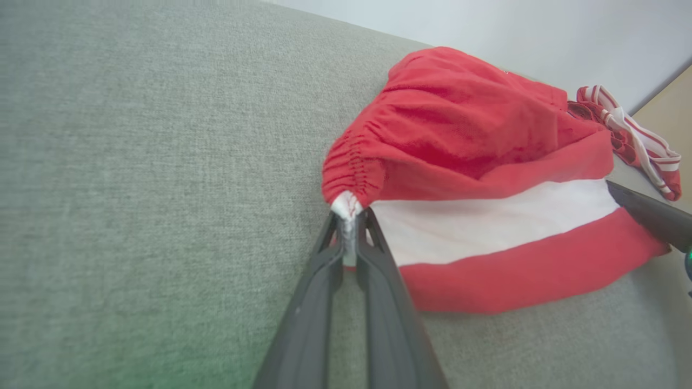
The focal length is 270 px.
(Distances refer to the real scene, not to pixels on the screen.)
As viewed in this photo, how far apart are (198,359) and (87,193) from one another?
0.074 meters

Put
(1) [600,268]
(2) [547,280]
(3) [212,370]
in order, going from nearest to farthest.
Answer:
(3) [212,370], (2) [547,280], (1) [600,268]

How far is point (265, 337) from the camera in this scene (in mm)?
91

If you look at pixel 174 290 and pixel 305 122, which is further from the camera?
pixel 305 122

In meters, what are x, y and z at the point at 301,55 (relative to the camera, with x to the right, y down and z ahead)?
(-0.034, -0.117, 0.199)

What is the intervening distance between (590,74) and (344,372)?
3.606ft

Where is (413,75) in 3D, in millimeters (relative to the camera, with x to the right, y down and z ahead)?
(40, -79, 156)

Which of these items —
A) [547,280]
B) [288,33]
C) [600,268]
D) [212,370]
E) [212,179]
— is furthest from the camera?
[288,33]

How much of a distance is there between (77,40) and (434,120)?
202 mm

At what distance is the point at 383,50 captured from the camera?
10.60 inches

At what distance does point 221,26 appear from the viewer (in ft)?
0.628

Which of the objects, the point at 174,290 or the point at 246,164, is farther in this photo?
the point at 246,164

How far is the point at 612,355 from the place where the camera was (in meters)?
0.148

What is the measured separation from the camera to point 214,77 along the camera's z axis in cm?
14.9

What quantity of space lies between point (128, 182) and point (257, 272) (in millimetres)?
62

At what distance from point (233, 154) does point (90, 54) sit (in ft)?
0.330

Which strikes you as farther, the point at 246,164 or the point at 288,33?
the point at 288,33

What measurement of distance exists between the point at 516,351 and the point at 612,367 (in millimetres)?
80

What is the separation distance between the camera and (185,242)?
3.80 inches

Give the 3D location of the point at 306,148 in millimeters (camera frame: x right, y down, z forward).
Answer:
(-22, -32, 142)

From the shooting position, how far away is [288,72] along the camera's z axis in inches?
6.97

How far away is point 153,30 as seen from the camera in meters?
0.160

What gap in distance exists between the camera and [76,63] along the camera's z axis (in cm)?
12.4
